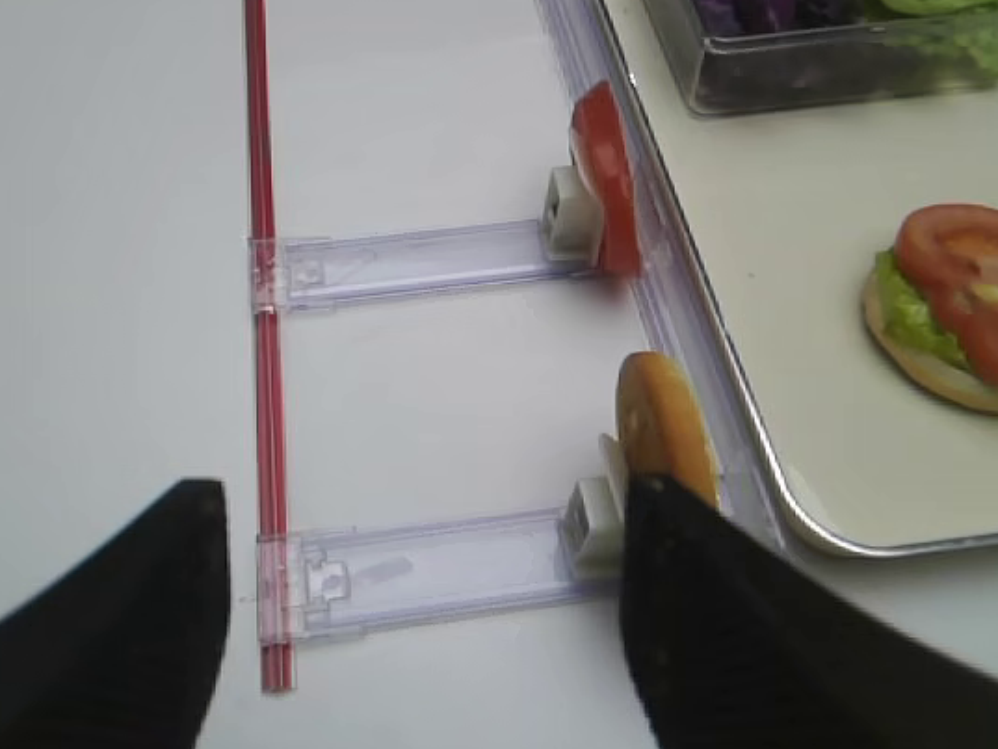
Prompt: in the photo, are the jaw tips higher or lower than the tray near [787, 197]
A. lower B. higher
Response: A.

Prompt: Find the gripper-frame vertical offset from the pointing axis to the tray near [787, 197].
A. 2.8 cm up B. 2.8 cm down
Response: B.

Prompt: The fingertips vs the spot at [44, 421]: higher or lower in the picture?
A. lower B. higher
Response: A.

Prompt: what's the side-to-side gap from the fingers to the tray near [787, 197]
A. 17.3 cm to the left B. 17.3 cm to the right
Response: B.

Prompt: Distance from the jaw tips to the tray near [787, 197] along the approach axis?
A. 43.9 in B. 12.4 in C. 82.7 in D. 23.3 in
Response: B.

